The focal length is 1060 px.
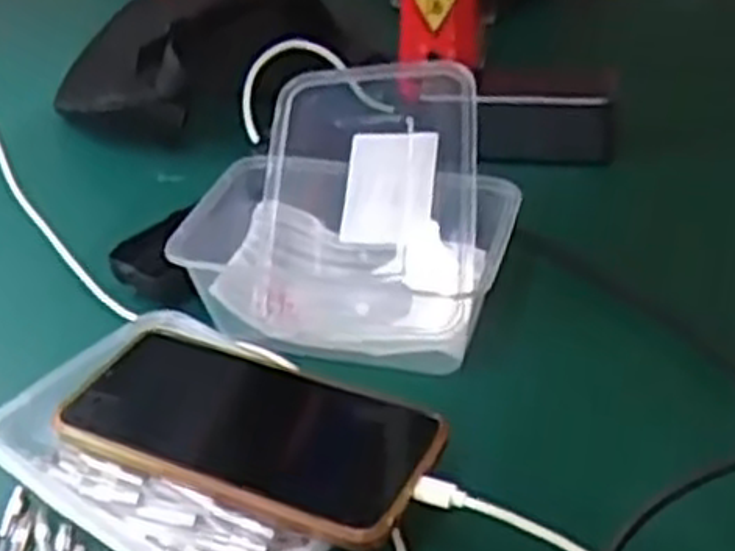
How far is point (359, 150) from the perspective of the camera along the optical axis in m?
0.622

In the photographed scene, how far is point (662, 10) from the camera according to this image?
108.7cm

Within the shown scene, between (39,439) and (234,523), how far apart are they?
11.6 centimetres

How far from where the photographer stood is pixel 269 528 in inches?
17.22

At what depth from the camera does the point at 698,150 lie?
2.562 ft

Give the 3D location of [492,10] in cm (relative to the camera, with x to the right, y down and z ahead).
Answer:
(11.6, -24.7, 97.6)

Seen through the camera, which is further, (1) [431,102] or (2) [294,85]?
(1) [431,102]

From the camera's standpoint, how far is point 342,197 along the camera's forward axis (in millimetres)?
624

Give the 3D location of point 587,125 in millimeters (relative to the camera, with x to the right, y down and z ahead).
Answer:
(152, -104, 729)

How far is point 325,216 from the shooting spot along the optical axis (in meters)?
0.627

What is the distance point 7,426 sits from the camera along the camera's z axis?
1.632 ft

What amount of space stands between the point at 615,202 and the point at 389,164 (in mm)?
211

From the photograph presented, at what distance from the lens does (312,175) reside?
0.630 m

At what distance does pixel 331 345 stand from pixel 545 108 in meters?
0.259

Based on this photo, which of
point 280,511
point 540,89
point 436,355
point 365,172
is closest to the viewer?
point 280,511

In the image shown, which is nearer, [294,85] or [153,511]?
[153,511]

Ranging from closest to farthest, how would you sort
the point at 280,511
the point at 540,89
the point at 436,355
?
the point at 280,511, the point at 436,355, the point at 540,89

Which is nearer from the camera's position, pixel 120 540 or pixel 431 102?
pixel 120 540

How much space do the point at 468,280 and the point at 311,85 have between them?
158mm

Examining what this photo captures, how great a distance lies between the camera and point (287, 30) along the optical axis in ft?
2.554

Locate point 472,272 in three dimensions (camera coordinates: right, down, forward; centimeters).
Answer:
(5.9, -0.2, 60.1)

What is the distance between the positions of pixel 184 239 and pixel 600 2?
26.07 inches

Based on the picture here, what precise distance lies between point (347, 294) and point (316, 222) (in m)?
0.061
